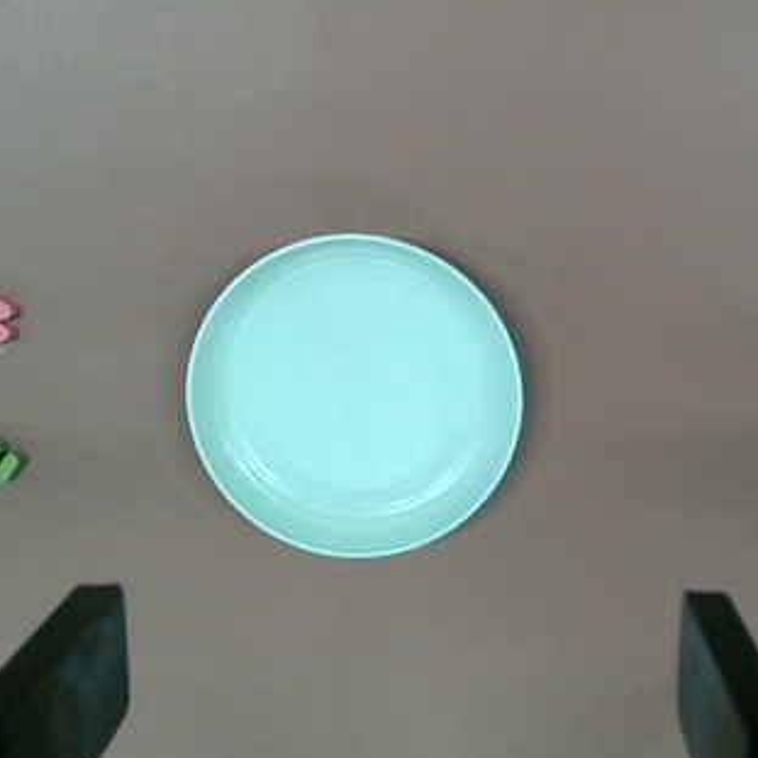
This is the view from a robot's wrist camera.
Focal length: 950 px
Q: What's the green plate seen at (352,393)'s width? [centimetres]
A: roughly 20.0 cm
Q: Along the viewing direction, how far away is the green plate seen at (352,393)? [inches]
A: roughly 22.7 in
